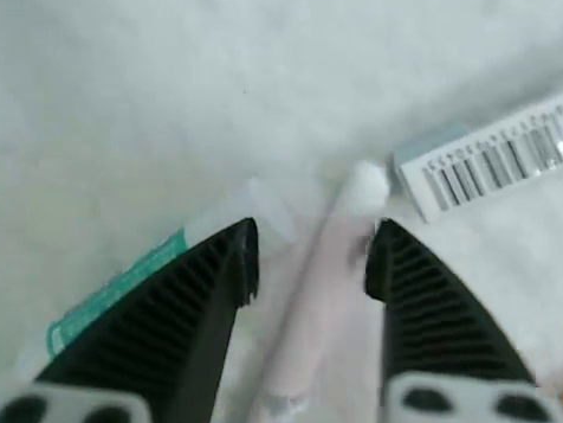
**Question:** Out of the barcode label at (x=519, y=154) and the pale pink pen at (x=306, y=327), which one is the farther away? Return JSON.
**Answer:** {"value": "pale pink pen"}

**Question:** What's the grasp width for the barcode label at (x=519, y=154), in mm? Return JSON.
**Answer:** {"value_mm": 13}

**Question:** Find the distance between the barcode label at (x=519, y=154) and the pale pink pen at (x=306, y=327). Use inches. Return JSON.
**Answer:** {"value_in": 2.9}

